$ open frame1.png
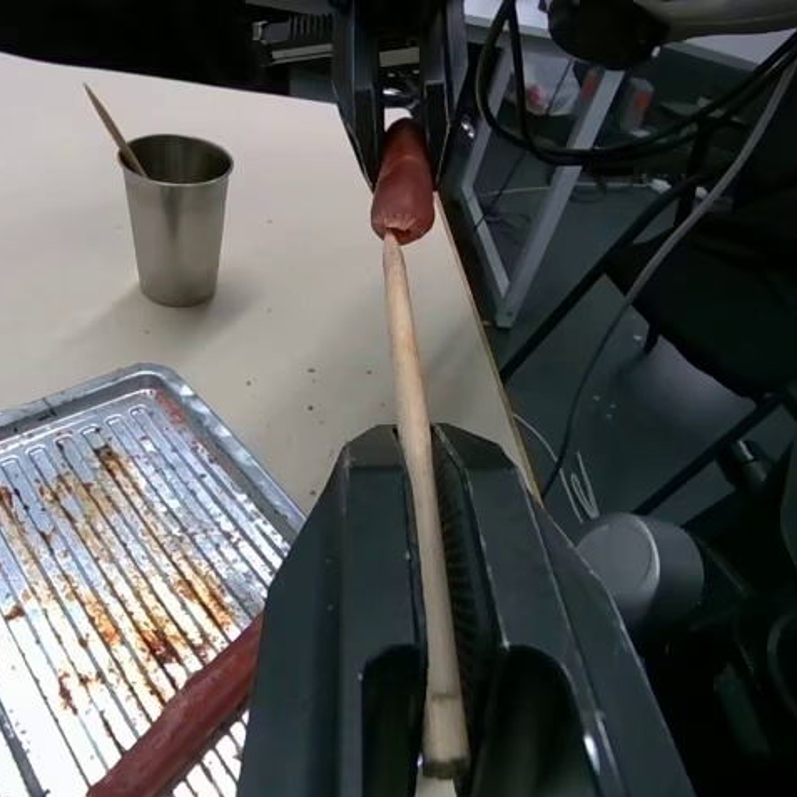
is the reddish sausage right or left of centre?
left
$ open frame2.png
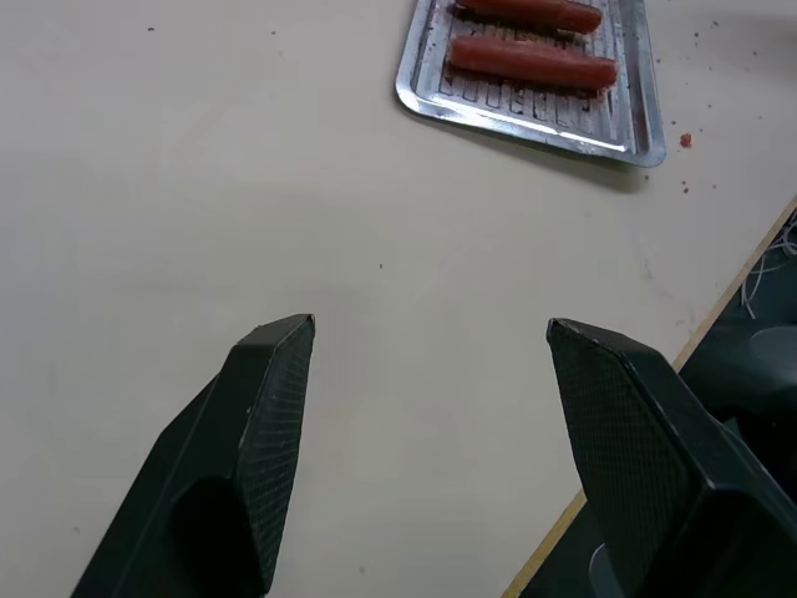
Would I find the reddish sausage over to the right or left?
right
